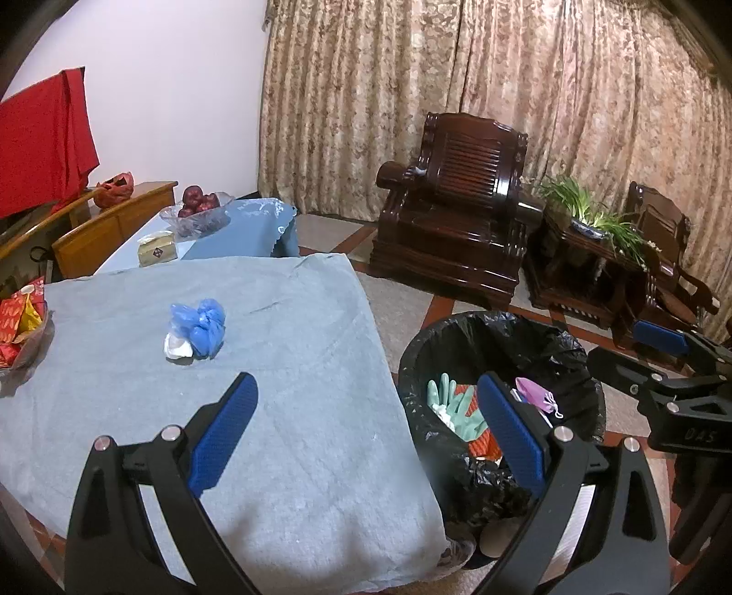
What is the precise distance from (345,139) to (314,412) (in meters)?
2.239

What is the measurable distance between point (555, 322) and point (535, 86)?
5.339 ft

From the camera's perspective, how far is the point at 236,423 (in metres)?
0.089

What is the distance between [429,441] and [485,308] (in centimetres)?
128.7

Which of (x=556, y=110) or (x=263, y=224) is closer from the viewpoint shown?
(x=263, y=224)

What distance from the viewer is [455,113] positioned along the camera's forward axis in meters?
1.565

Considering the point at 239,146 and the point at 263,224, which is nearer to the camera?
the point at 263,224

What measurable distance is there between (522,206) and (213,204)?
125.2cm

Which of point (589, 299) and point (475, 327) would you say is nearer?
point (475, 327)

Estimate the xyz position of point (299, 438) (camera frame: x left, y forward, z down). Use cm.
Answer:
(8.2, 30.3, 16.6)

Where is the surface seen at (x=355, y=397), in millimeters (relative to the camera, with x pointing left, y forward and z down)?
(16, 352, 127)

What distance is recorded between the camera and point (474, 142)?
156.1 cm

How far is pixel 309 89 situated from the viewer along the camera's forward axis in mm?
1824

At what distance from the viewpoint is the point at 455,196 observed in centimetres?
170.2

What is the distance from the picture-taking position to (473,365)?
0.493 metres

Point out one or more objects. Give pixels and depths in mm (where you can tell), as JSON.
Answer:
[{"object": "plant stand", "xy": [590, 256]}, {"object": "tissue box", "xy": [156, 247], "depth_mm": 586}, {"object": "fruit bowl", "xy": [198, 212], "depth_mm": 743}, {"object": "dark wooden armchair", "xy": [457, 206], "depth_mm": 1732}, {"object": "white scrap", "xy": [178, 348], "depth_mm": 354}, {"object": "black-lined trash bin", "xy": [567, 338], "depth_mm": 405}]

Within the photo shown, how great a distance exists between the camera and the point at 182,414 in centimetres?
30.0

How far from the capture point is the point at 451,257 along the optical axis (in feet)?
4.449
